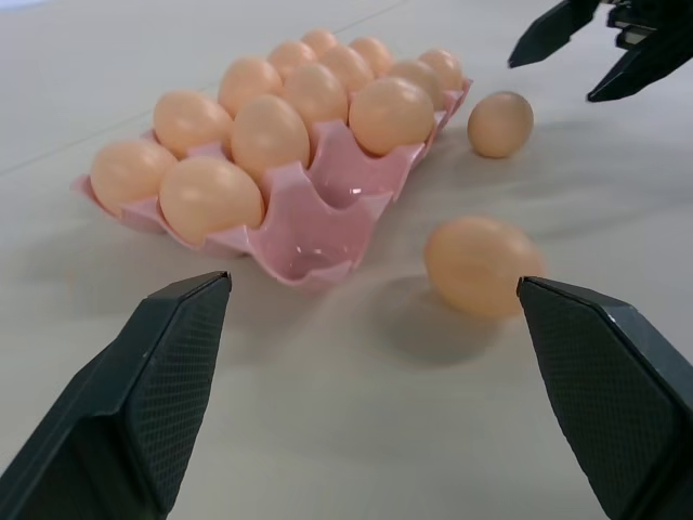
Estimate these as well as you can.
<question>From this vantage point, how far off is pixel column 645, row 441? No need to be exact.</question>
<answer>61 mm</answer>
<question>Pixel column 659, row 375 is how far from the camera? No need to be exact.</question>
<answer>60 mm</answer>
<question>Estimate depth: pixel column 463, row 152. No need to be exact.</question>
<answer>273 mm</answer>
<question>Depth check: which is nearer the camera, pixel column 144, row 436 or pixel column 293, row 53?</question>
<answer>Pixel column 144, row 436</answer>
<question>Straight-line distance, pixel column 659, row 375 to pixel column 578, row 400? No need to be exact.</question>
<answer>19 mm</answer>
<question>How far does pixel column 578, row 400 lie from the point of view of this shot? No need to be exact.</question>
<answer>77 mm</answer>
